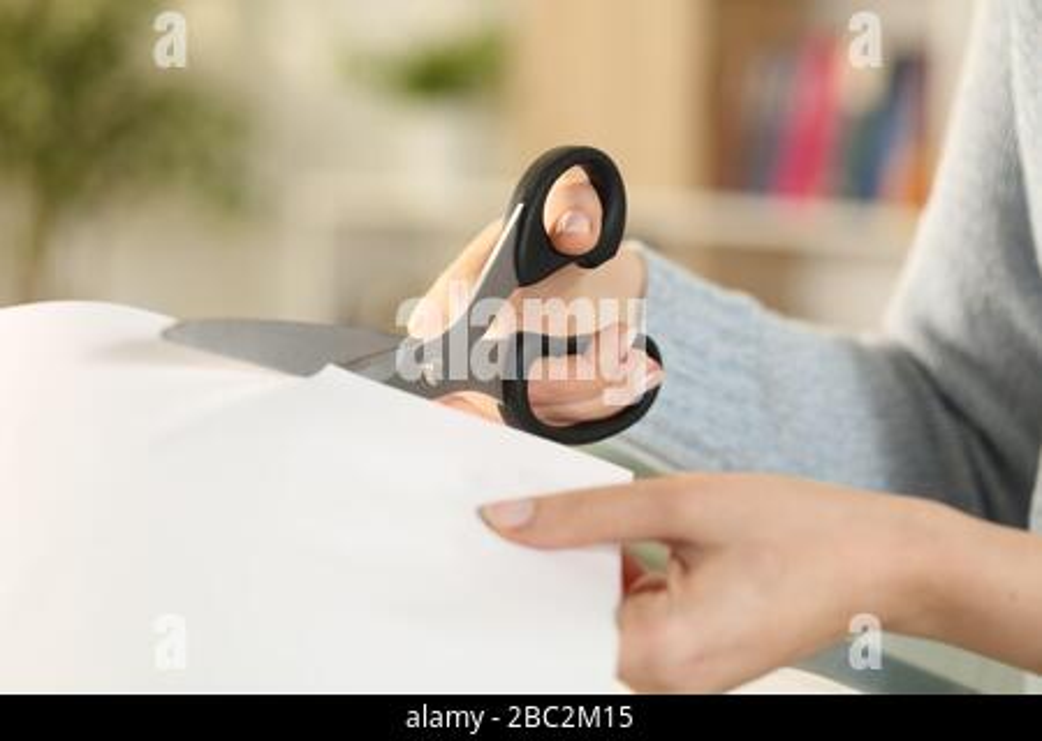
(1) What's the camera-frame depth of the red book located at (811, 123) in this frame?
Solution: 11.3 feet
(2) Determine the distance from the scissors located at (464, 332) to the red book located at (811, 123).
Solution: 7.9 feet
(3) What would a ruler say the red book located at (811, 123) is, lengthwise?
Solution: 0.7 feet
